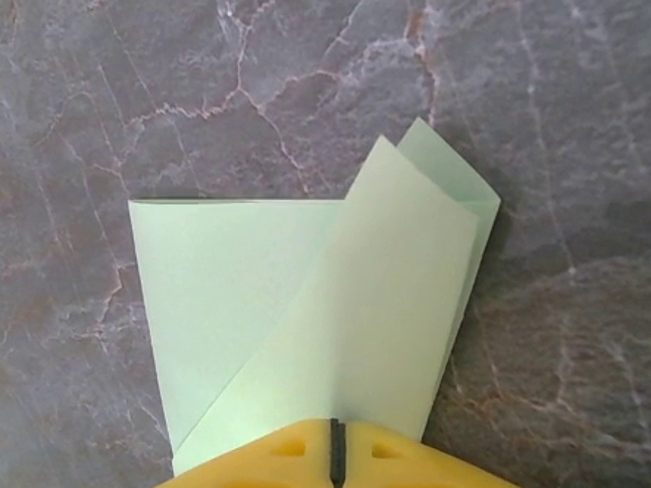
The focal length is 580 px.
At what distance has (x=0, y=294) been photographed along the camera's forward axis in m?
0.173

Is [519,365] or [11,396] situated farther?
[11,396]

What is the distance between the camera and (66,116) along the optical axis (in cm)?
12.4

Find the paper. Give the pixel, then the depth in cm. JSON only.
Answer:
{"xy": [310, 310], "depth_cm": 9.1}

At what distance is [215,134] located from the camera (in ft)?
0.314

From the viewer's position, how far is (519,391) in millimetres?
72

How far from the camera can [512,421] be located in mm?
74

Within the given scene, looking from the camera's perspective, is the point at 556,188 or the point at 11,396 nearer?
the point at 556,188

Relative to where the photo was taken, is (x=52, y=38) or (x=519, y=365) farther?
(x=52, y=38)

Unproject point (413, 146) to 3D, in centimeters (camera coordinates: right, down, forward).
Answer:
(1.1, -1.2, 7.3)

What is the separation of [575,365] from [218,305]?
63mm

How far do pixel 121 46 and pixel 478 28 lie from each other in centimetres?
7.0

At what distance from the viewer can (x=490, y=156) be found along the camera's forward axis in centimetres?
6.7

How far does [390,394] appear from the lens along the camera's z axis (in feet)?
0.279

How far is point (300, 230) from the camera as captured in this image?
0.089 meters

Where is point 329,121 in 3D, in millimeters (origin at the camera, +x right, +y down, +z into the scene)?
(1, -17, 80)

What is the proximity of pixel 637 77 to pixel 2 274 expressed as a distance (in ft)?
0.558

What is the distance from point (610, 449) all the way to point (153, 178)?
0.287ft
